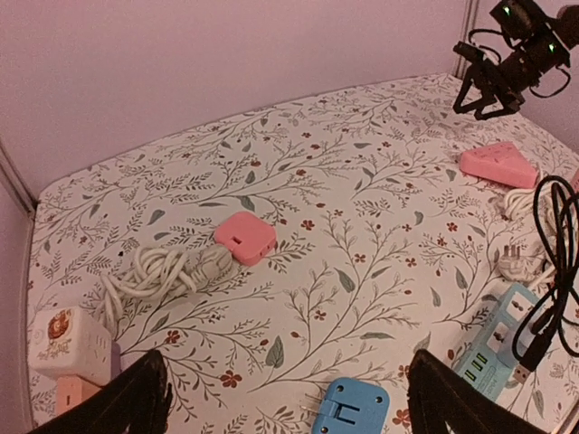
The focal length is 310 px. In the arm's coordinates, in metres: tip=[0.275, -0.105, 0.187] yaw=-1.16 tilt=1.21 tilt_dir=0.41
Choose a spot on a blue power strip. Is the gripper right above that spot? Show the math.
Blue power strip: at (487, 365)
Spot straight below the gripper: (289, 423)
Gap right in the picture ≈ 0.182 m
Gap up in the picture ≈ 0.025 m
Picture right, in the arm's axes = (cos(yaw), sin(yaw)) = (cos(-1.16), sin(-1.16)) = (0.399, -0.917)
Picture up, in the arm's axes = (-sin(yaw), cos(yaw)) = (0.917, 0.399)
Move = gap right × picture right + gap up × picture up = 0.182 × (0.399, -0.917) + 0.025 × (0.917, 0.399) = (0.096, -0.157) m
Target = tip + move = (0.275, -0.105) + (0.096, -0.157) = (0.371, -0.262) m
Length of the move = √(0.096² + (-0.157)²) = 0.184 m
Lined up (within 0.02 m)? 0.184 ≥ 0.02, so no
